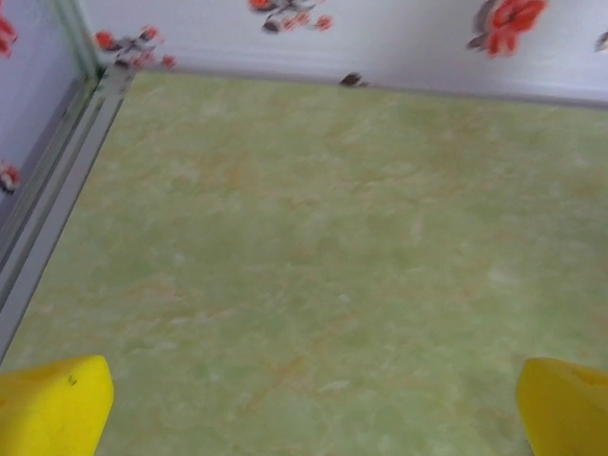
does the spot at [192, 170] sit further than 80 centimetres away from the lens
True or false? False.
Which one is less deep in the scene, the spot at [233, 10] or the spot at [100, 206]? spot at [100, 206]
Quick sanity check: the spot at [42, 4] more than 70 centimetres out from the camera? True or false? False.
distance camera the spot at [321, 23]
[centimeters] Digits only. 56.8
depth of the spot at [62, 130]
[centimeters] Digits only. 55.7
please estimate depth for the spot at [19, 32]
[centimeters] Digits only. 49.3
